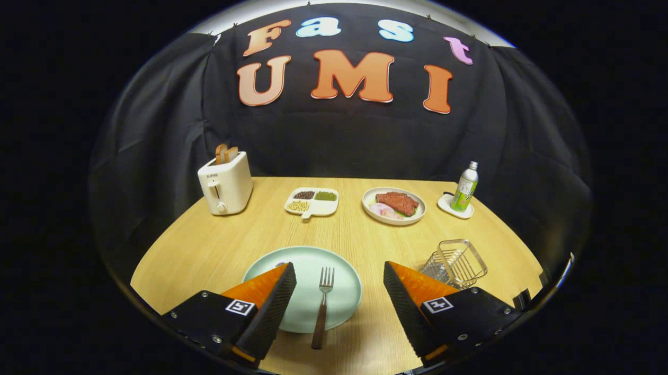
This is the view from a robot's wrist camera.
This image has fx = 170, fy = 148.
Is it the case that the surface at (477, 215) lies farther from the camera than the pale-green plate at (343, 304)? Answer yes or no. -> Yes
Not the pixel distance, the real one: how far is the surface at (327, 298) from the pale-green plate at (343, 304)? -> ~3.0 centimetres
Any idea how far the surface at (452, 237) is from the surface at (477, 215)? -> ~21.0 centimetres
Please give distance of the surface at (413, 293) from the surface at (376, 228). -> ~34.7 centimetres
